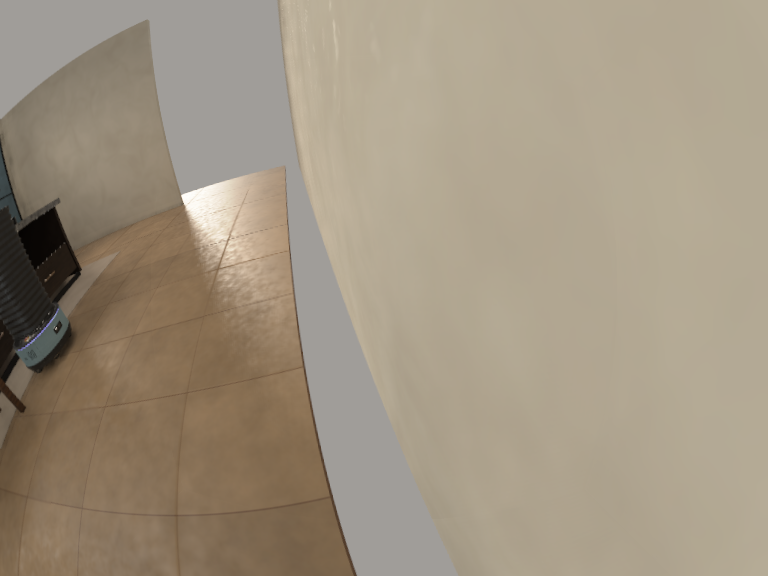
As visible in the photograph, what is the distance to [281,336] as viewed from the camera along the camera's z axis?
1.18 meters

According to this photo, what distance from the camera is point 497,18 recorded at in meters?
0.09

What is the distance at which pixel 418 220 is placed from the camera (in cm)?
25.7

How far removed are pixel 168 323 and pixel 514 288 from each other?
5.551ft

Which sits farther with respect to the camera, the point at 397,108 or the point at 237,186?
the point at 237,186

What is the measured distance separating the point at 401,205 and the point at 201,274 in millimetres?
1859

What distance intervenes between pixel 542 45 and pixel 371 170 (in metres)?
0.30

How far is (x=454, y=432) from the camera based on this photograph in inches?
11.58

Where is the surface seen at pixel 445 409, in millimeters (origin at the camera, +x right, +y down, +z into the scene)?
(69, 135, 308)

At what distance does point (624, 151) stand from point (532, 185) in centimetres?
5.0

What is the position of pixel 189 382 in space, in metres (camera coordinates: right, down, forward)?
(-0.784, 0.381, 0.978)

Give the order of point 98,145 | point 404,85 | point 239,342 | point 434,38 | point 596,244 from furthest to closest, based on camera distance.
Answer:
point 98,145 > point 239,342 > point 404,85 > point 434,38 > point 596,244

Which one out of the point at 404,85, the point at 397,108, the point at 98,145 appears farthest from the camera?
the point at 98,145

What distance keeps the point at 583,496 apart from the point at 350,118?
1.629 feet

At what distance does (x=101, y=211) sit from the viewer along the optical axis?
2.95 metres

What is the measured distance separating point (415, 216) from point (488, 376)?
0.15 meters

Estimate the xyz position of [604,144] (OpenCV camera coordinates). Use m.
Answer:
(0.074, -0.048, 0.072)

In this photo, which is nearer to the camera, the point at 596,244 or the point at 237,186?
the point at 596,244

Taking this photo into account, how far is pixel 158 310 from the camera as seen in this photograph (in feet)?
4.60

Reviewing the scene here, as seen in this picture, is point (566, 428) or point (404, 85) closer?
point (566, 428)

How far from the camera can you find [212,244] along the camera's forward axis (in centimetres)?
208.4

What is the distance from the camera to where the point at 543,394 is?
5.44 inches

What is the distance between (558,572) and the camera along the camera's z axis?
0.390 feet
